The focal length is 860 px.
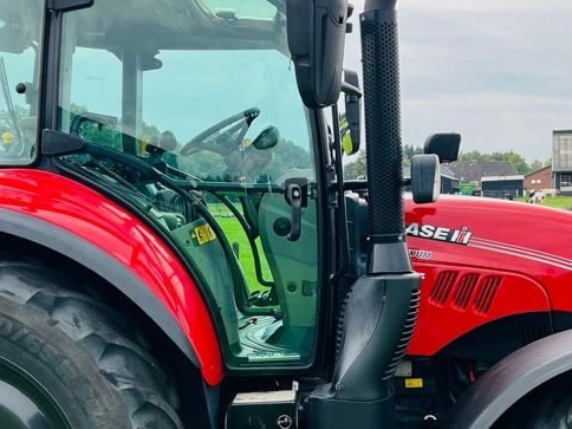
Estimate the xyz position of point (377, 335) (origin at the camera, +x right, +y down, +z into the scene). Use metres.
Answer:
(0.31, 0.41, 2.88)

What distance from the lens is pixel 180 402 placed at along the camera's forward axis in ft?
10.00

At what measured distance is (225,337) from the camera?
9.97 feet

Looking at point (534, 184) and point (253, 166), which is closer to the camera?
point (253, 166)

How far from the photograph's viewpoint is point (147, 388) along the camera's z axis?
8.98 ft

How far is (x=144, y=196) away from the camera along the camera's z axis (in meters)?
3.08

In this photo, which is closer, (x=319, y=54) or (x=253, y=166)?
(x=319, y=54)

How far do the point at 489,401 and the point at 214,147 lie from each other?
4.25 ft

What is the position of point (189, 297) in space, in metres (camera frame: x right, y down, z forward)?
(-0.33, 0.28, 2.94)

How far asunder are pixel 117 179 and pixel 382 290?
3.33 feet

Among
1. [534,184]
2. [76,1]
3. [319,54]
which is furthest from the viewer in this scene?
[534,184]

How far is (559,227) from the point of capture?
3.35 metres

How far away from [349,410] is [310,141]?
963 millimetres

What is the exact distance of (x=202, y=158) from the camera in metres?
3.10

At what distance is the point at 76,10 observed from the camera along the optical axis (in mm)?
3060

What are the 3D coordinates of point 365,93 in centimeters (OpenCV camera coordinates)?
(26, -39, 289)

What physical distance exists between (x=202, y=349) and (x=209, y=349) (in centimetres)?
6

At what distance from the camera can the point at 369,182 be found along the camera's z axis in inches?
115

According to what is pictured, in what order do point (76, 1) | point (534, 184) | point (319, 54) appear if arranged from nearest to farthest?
point (319, 54) → point (76, 1) → point (534, 184)

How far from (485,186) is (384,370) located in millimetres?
26175

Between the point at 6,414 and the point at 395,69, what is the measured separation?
1.74 metres

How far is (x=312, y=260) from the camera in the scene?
10.2 ft

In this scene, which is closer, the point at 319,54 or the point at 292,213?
the point at 319,54
